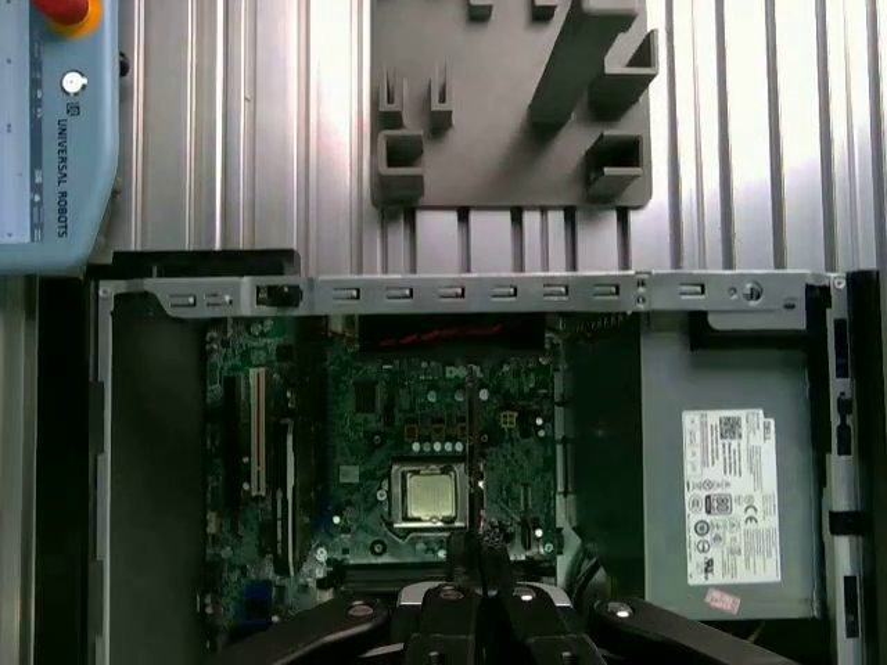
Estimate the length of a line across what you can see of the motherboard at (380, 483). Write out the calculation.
Physical span: about 24.3 cm
Opposite edges: (207, 483), (555, 483)
Span in pixels = 555 - 207 = 348 px
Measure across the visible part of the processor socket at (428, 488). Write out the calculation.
Physical span: about 4.8 cm
Opposite edges: (428, 460), (428, 529)
Span in pixels = 529 - 460 = 69 px
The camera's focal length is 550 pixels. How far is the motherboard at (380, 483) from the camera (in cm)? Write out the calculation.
Distance from the camera = focal length * physical span / span in pixels = 550 * 24.3 / 348 = 38.4 cm
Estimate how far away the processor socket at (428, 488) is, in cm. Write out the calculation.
Distance from the camera = focal length * physical span / span in pixels = 550 * 4.8 / 69 = 38.3 cm
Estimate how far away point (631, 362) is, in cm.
26.1
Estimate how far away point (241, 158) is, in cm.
40.5
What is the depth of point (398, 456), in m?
0.38
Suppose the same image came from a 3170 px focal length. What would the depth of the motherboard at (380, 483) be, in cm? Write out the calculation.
Distance from the camera = focal length * physical span / span in pixels = 3170 * 24.3 / 348 = 221.4 cm
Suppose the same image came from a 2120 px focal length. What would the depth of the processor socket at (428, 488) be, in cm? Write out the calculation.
Distance from the camera = focal length * physical span / span in pixels = 2120 * 4.8 / 69 = 147.5 cm
